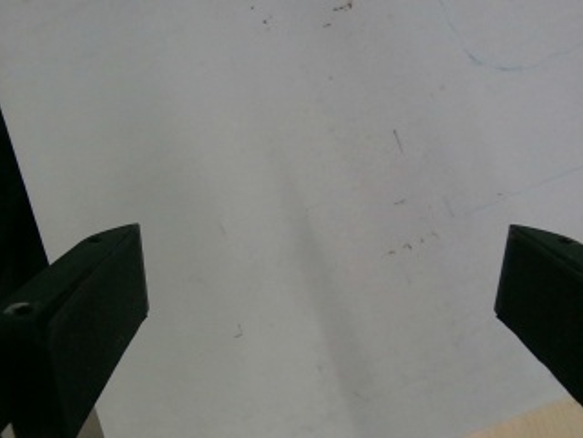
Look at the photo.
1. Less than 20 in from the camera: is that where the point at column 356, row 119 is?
Yep
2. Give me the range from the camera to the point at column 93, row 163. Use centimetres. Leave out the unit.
25.7
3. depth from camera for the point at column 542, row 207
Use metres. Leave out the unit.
0.248
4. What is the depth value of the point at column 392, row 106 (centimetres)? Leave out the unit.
25.6
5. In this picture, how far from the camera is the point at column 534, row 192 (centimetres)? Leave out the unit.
24.9
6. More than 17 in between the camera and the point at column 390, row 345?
Nope
